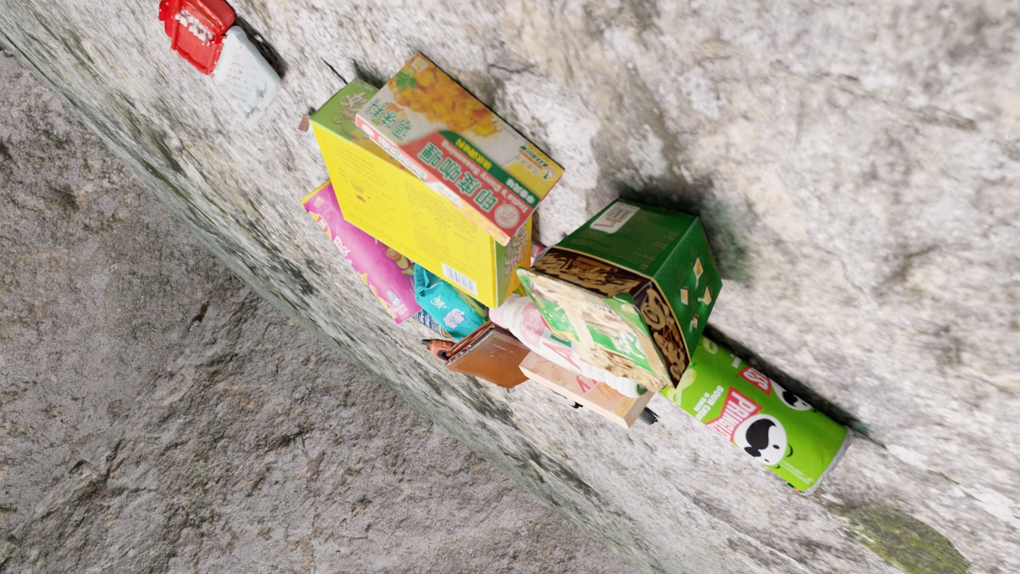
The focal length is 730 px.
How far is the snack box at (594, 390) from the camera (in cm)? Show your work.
Endpoints: (519, 365), (645, 408)
Real size ≈ 15.1 cm
Size in the image = √((645 − 519)² + (408 − 365)²) = 133 px
Depth = focal length × real size ÷ size in the image = 730 × 15.1 ÷ 133 = 82.9 cm
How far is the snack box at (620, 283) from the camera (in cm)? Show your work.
Endpoints: (518, 270), (696, 345)
Real size ≈ 14.7 cm
Size in the image = √((696 − 518)² + (345 − 270)²) = 193 px
Depth = focal length × real size ÷ size in the image = 730 × 14.7 ÷ 193 = 55.6 cm
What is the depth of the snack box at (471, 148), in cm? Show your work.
Endpoints: (383, 86), (535, 209)
Real size ≈ 15.8 cm
Size in the image = √((535 − 383)² + (209 − 86)²) = 196 px
Depth = focal length × real size ÷ size in the image = 730 × 15.8 ÷ 196 = 58.8 cm
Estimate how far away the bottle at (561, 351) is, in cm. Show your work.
Endpoints: (505, 300), (637, 397)
Real size ≈ 17.7 cm
Size in the image = √((637 − 505)² + (397 − 300)²) = 164 px
Depth = focal length × real size ÷ size in the image = 730 × 17.7 ÷ 164 = 78.8 cm
